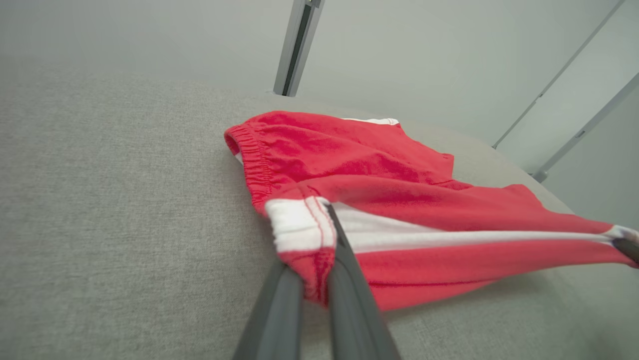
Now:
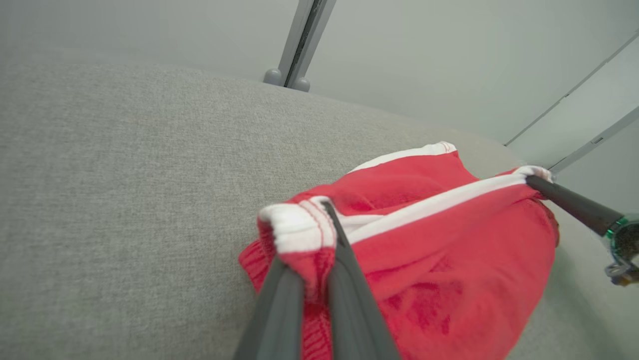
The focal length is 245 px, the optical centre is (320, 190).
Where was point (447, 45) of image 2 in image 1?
[417, 56]
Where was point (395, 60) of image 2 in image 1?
[373, 71]
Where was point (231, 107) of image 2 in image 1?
[228, 89]
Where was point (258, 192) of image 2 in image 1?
hidden
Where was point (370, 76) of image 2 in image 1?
[353, 86]
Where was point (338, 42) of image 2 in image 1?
[321, 58]
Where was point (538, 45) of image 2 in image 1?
[502, 51]
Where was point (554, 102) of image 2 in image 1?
[532, 102]
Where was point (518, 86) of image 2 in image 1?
[492, 89]
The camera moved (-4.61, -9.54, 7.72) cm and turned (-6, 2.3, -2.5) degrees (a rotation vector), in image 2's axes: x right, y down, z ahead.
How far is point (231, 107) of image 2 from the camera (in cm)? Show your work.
Match in image 1: (228, 89)
Lens distortion: small
Without the rotation = (228, 89) rotated by (6, -2.3, 2.5) degrees = (217, 51)
Parallax in y = 51 - 107 = -56 px
Pixels from centre = 51 - 190 = -139 px
Depth = (focal length × move down - pixels from centre × move ahead) / parallax = (245 × (-9.54) - (-139) × 7.72) / (-56) = (-2337.3 - (-1073.08)) / (-56) = -1264.22 / (-56) = 22.6 cm
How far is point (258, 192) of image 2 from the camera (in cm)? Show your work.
Match in image 1: hidden, so can't triangulate
Depth ≈ 16.3 cm
